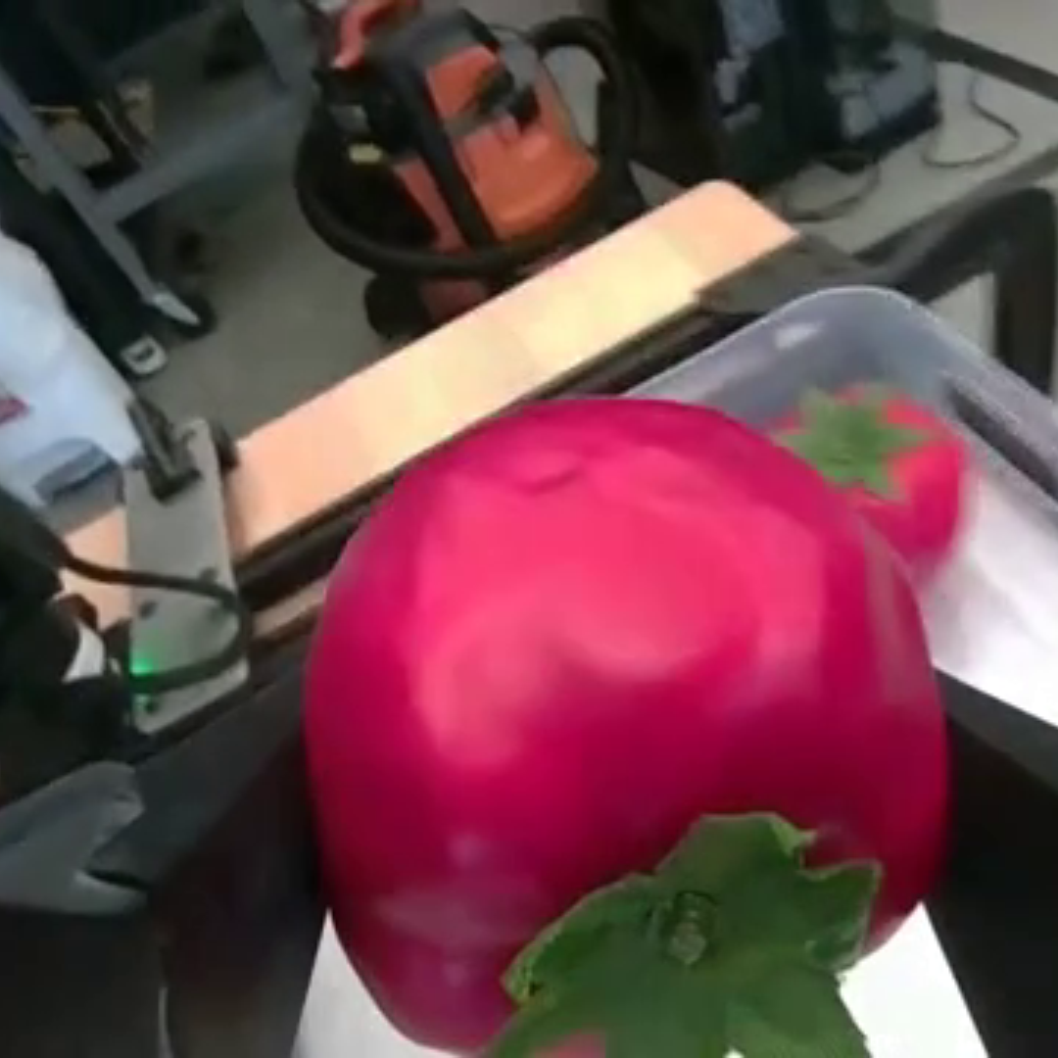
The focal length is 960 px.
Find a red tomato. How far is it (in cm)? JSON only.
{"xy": [615, 662], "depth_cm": 7.8}
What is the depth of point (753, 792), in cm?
7.7
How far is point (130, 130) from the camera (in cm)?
235.7
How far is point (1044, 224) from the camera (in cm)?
36.9
